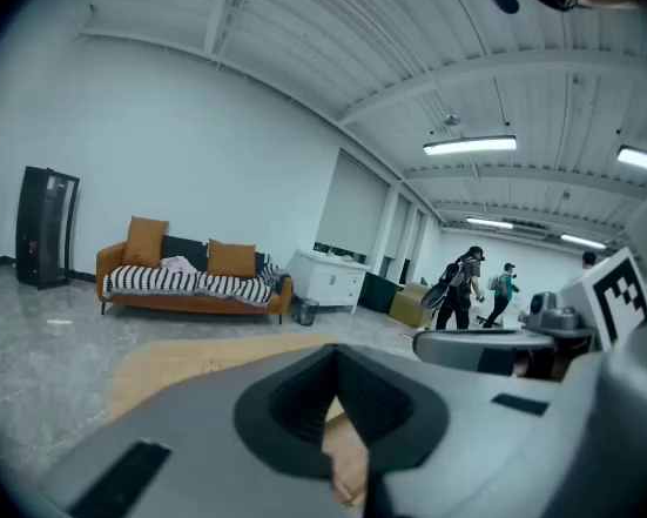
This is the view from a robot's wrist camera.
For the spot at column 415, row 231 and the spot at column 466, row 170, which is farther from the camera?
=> spot at column 415, row 231
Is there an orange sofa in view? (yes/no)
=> Yes
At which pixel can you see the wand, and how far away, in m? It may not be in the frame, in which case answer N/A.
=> N/A
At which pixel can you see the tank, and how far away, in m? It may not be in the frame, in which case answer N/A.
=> N/A
